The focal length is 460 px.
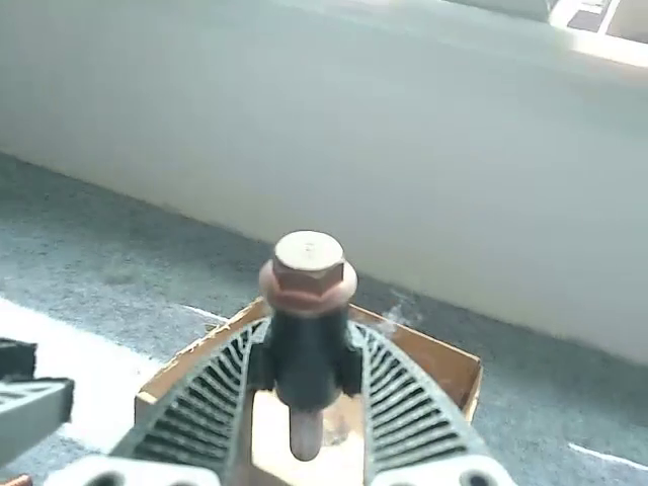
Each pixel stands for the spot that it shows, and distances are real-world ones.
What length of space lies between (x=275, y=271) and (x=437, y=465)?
0.167 ft

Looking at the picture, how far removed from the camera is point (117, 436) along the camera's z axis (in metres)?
0.261

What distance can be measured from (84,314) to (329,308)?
314 millimetres

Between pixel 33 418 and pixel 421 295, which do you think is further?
pixel 421 295

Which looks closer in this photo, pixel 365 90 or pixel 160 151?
pixel 365 90

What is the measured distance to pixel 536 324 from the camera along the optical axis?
466 mm

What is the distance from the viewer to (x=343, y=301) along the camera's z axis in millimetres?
103

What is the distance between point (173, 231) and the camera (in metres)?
0.504

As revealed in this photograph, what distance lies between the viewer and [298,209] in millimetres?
500

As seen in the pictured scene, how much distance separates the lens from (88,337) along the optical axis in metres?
0.328

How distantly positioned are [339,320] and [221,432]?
0.116ft

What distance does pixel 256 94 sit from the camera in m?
0.467

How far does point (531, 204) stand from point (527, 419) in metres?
0.190

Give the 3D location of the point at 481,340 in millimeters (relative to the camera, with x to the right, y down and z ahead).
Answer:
(137, 91, 430)

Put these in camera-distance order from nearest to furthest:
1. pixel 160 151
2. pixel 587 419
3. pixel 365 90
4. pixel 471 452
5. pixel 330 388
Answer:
pixel 471 452, pixel 330 388, pixel 587 419, pixel 365 90, pixel 160 151

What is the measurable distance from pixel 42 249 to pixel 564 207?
1.560 ft

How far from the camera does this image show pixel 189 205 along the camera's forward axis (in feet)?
1.773

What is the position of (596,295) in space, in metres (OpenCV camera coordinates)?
(0.248, 0.049, 0.436)

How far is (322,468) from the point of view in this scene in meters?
0.267

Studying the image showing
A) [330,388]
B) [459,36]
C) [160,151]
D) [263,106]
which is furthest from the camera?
[160,151]

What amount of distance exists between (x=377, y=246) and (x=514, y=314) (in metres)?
0.156

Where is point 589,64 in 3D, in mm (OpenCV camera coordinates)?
(201, -142, 363)

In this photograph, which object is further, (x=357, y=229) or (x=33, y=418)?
(x=357, y=229)
